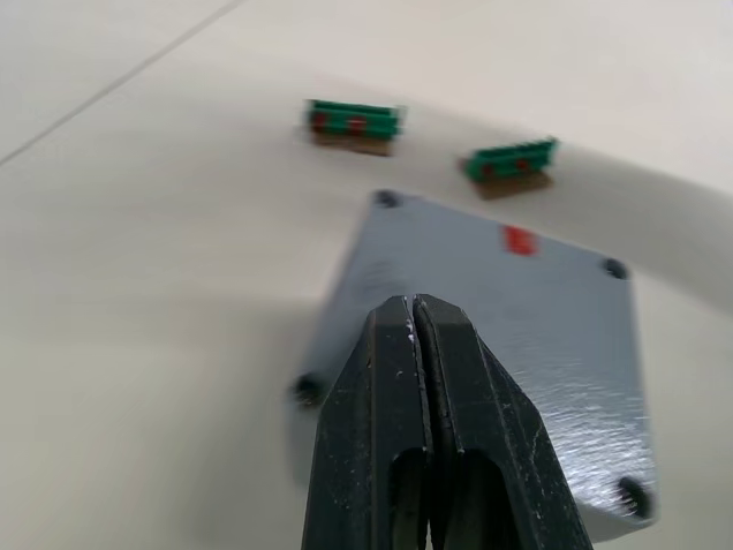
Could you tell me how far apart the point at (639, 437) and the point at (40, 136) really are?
around 28.7 centimeters
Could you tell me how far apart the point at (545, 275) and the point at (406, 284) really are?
around 3.9 centimeters
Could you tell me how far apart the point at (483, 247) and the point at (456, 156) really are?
around 15.4 centimeters
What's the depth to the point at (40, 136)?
around 23.3 centimeters
